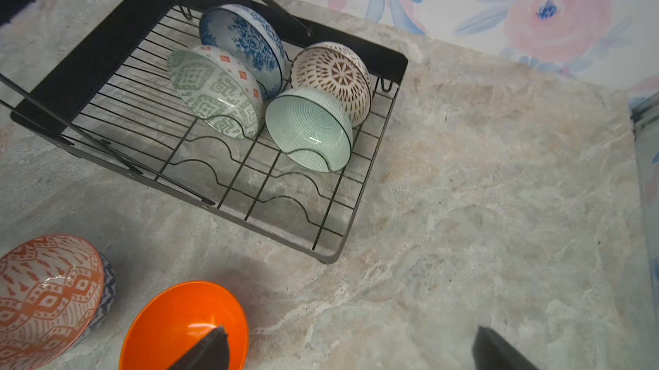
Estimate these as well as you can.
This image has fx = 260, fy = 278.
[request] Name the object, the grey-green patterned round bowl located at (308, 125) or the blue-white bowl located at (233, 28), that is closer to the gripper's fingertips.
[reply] The grey-green patterned round bowl.
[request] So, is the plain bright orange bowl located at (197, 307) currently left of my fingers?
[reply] Yes.
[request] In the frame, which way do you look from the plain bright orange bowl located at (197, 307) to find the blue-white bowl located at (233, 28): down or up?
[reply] Up.
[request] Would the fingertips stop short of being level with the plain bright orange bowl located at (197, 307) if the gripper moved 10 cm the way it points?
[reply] Yes.
